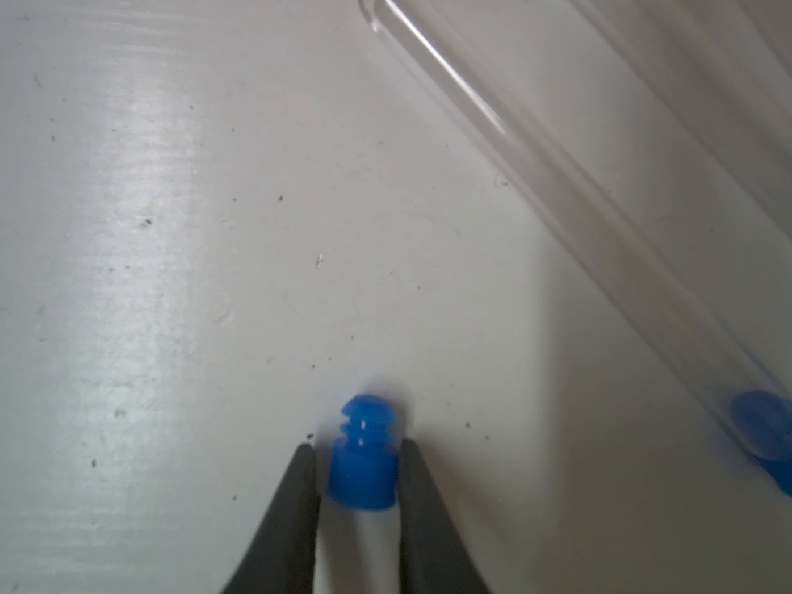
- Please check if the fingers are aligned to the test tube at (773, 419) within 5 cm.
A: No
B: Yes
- A
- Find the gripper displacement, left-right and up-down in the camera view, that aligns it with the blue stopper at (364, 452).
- right 0.3 cm / up 0.8 cm
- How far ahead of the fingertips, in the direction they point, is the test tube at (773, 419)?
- 1.1 cm
